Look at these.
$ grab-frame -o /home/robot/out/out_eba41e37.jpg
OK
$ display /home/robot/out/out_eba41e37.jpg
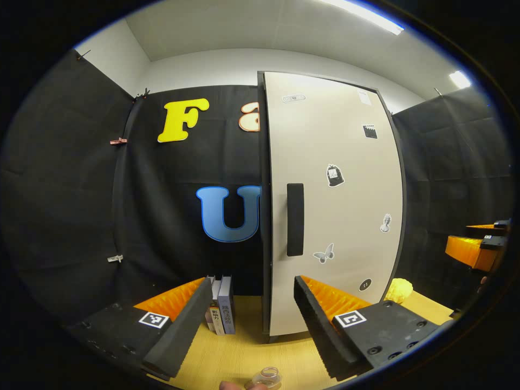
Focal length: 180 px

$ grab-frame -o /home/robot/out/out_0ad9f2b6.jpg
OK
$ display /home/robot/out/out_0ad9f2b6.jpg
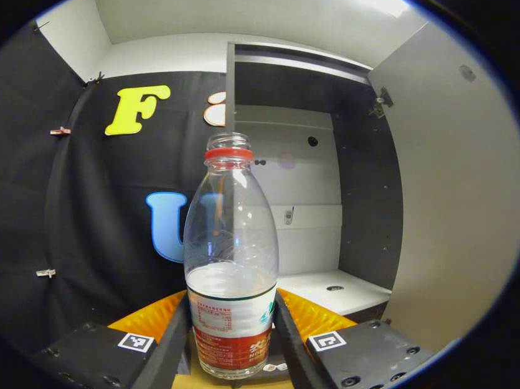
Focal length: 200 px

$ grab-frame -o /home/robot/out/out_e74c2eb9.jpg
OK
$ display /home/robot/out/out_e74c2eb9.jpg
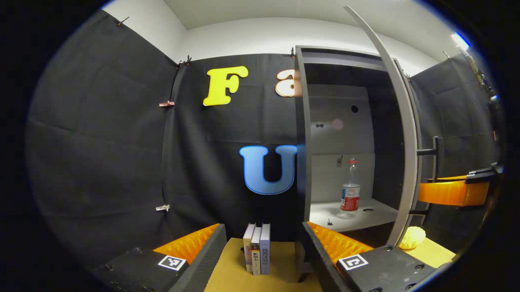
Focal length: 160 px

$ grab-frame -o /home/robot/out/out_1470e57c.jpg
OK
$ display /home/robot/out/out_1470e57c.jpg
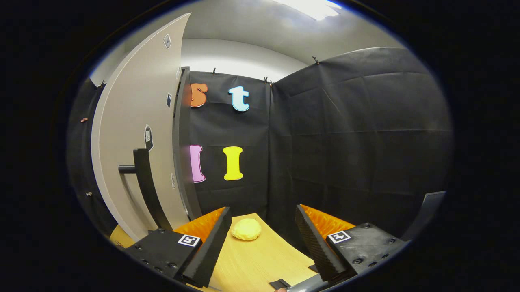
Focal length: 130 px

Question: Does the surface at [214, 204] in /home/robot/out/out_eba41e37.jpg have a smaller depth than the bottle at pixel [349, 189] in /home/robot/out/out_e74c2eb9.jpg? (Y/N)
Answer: N

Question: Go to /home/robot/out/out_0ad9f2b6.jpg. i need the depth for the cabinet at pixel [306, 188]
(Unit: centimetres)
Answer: 58.4

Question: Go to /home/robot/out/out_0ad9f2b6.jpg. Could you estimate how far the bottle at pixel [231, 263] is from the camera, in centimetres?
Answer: 10.0

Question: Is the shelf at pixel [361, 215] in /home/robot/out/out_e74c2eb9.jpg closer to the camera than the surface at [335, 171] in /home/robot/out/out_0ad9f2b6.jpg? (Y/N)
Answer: Y

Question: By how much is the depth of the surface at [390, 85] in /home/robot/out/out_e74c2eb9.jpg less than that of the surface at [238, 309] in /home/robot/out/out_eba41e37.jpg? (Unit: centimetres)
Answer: 23.7

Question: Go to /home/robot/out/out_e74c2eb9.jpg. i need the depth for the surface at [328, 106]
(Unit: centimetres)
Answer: 65.1

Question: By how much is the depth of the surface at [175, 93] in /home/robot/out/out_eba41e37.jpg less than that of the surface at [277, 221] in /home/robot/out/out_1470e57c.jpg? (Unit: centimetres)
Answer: 35.2

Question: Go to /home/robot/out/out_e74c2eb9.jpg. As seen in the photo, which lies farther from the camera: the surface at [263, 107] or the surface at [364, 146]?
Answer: surface at [263, 107]

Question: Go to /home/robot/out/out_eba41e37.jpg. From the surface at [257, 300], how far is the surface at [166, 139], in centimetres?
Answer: 107.1

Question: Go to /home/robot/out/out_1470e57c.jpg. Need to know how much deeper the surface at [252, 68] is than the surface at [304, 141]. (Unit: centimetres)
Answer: 35.0

